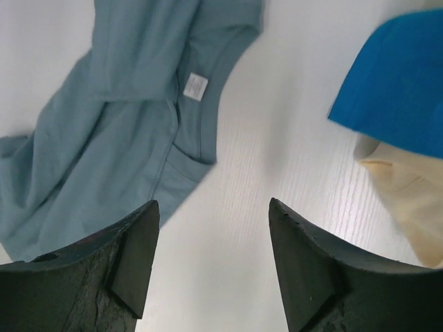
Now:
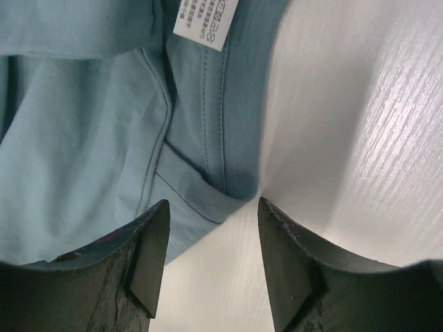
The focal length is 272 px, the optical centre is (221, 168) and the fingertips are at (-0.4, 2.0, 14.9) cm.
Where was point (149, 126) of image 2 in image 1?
[166, 135]
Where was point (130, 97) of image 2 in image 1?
[159, 122]
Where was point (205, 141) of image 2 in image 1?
[192, 140]
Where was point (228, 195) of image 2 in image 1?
[203, 163]
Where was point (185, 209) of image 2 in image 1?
[181, 178]
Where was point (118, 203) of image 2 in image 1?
[142, 180]
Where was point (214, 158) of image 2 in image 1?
[196, 148]
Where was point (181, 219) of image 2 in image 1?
[178, 184]
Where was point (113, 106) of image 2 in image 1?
[150, 127]
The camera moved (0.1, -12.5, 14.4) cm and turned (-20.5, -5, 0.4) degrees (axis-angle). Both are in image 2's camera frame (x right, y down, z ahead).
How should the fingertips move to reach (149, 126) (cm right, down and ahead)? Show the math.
Same point in image 1: (166, 135)
Lens distortion: small
Corrected for the turn = (166, 135) rotated by (20.5, 5, -0.4) degrees = (185, 29)
Disparity in y = 29 - 126 = -97 px
Pixels from centre = 29 - 168 = -139 px
Depth = (focal length · move down - pixels from centre · move ahead) / disparity = (272 · (-12.5) - (-139) · 14.4) / (-97) = (-3400 - (-2001.6)) / (-97) = -1398.4 / (-97) = 14.4 cm
Right of the camera = (x - centre x) · depth / focal length = (149 - 221) · 14.4 / 272 = -3.8 cm
Down from the camera = (y - centre y) · depth / focal length = (126 - 168) · 14.4 / 272 = -2.2 cm
From the fingertips = (right, down, depth) - fingertips = (-3.8, -2.2, 14.4) - (-0.4, 2.0, 14.9) = (-3.4, -4.2, -0.5) cm
Would closing now pinch that exact spot? no
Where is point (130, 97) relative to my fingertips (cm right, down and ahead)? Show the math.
Same point in image 1: (159, 122)
Lens distortion: small
Corrected for the turn = (159, 122) rotated by (20.5, 5, -0.4) degrees = (176, 13)
Disparity in y = 13 - 97 = -84 px
Pixels from centre = 13 - 168 = -155 px
Depth = (focal length · move down - pixels from centre · move ahead) / disparity = (272 · (-12.5) - (-155) · 14.4) / (-84) = (-3400 - (-2232)) / (-84) = -1168 / (-84) = 13.9 cm
Right of the camera = (x - centre x) · depth / focal length = (130 - 221) · 13.9 / 272 = -4.7 cm
Down from the camera = (y - centre y) · depth / focal length = (97 - 168) · 13.9 / 272 = -3.6 cm
From the fingertips = (right, down, depth) - fingertips = (-4.7, -3.6, 13.9) - (-0.4, 2.0, 14.9) = (-4.3, -5.6, -1.0) cm
Would closing now pinch that exact spot? no
